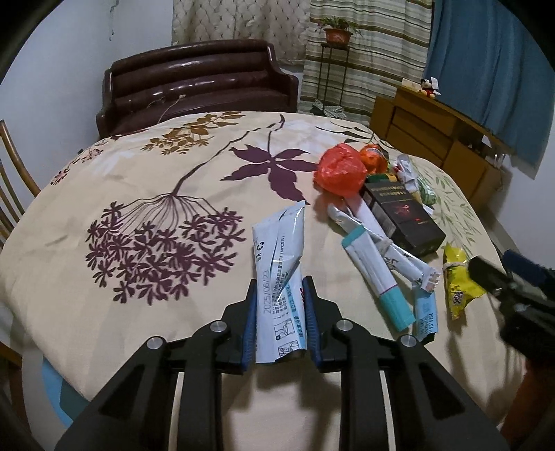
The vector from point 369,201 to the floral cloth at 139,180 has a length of 268 mm.
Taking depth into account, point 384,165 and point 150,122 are 1770 mm apart.
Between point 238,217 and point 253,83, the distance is 2331 mm.
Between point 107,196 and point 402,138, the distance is 1985 mm.
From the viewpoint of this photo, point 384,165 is 234 mm away.
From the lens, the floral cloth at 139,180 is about 219 mm away.
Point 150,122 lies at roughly 1295 mm from the camera.
